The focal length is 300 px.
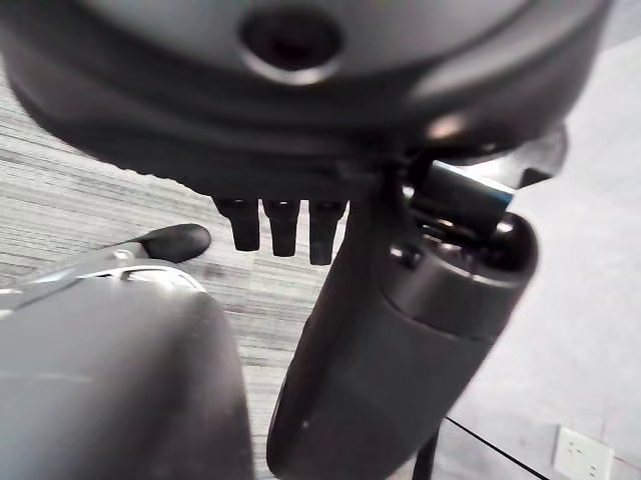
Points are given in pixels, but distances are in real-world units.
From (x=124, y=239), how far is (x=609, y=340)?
3.044ft

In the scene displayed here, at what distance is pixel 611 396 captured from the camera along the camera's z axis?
548 mm

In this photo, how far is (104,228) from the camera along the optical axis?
562mm

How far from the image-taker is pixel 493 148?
0.164 ft

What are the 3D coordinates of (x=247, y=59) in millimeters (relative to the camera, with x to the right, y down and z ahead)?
(-10, -26, 42)

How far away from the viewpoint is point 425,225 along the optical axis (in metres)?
0.053

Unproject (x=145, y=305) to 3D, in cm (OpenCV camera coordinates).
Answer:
(-7.6, 2.4, 13.2)

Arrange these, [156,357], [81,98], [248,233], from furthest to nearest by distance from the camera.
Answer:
[248,233], [156,357], [81,98]

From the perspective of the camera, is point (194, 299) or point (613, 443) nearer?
point (194, 299)

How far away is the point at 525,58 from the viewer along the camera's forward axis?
0.138ft

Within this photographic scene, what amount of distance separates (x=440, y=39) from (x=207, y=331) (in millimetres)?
120

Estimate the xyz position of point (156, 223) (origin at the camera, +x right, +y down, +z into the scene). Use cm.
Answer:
(-32.1, -5.3, 59.4)

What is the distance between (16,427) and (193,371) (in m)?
0.044

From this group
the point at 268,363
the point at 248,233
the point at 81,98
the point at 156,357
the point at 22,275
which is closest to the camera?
the point at 81,98

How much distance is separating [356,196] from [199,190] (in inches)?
1.52

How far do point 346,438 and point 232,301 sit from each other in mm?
634

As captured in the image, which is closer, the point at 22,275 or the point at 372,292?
the point at 372,292

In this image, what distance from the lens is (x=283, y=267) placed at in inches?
28.38

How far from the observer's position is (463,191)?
0.050 metres

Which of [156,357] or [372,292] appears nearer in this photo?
[372,292]

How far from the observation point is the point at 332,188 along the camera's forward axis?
0.063 meters

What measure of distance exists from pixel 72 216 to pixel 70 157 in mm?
103

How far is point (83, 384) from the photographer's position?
85 mm
